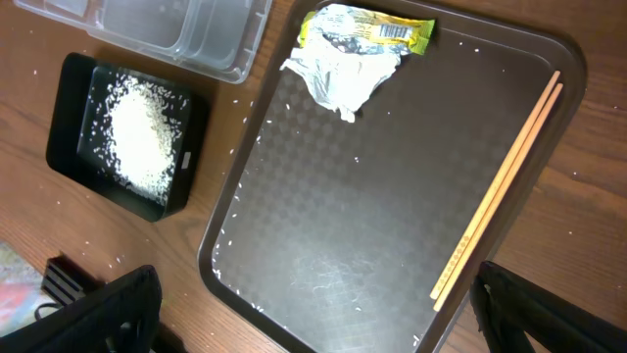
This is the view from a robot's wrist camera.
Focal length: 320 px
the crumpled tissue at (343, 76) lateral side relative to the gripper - right
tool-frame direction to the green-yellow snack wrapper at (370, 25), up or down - up
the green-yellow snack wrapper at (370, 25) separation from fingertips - 29 centimetres
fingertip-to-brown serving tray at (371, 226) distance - 26 centimetres
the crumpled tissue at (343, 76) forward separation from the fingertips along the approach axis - 28 centimetres
